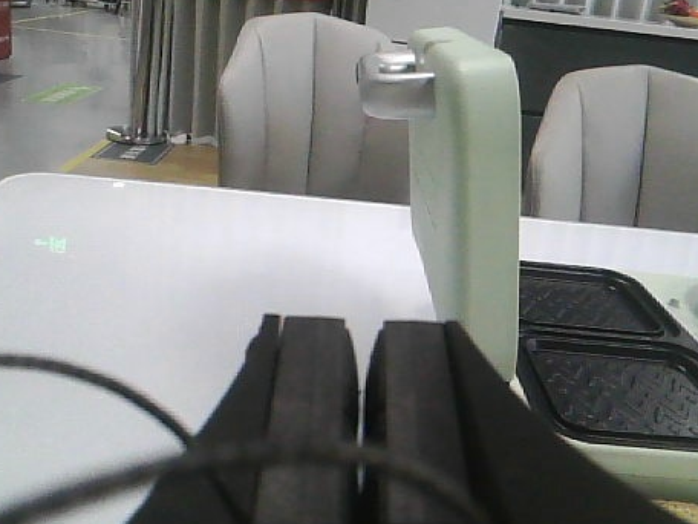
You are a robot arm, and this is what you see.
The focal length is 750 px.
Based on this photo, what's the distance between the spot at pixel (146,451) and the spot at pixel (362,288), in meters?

approx. 0.278 m

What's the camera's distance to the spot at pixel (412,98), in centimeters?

approx. 37.1 cm

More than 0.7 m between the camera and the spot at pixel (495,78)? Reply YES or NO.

NO

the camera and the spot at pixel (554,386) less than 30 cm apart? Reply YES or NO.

NO

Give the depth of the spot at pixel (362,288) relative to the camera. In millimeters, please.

approx. 675 mm

